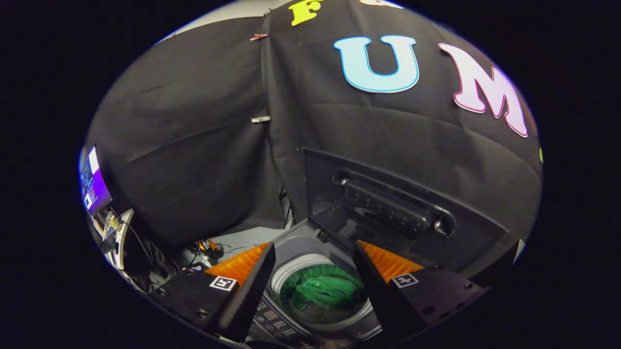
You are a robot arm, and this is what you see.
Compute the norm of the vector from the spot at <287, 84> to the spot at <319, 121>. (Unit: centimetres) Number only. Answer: 31
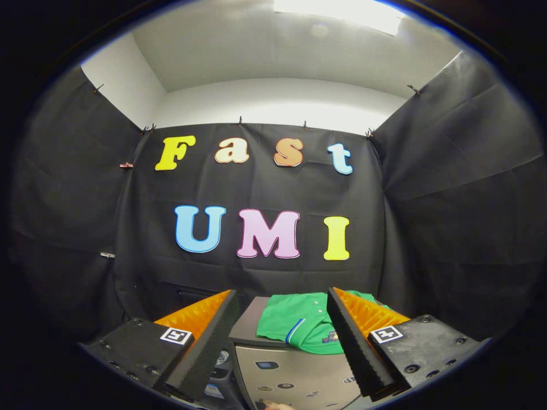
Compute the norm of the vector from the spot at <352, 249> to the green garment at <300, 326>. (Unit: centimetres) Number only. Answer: 82
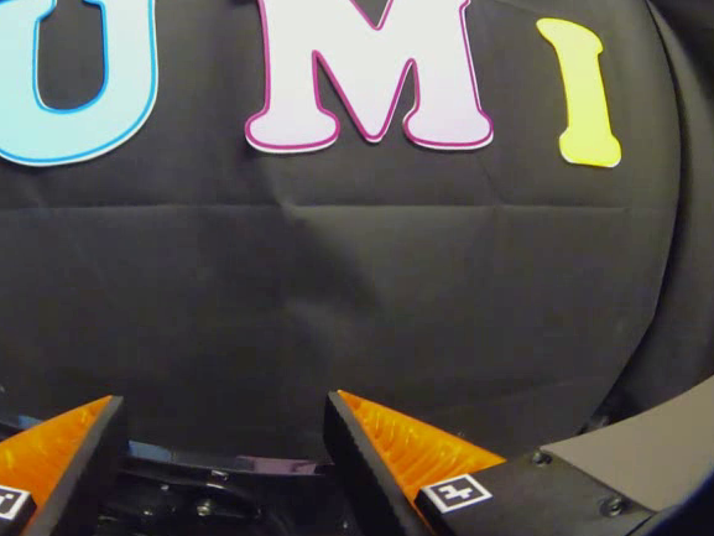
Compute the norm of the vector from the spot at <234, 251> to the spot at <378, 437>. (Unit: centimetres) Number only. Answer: 40
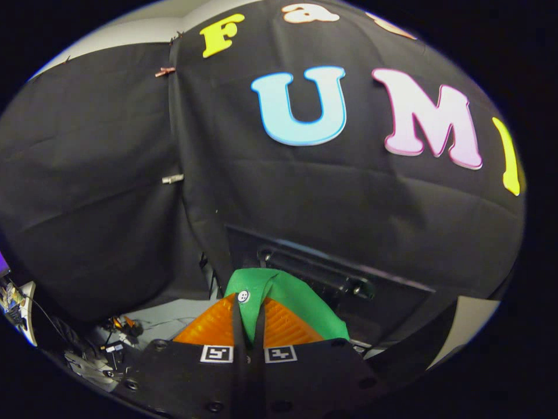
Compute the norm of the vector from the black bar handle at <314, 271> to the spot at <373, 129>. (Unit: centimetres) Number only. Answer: 47
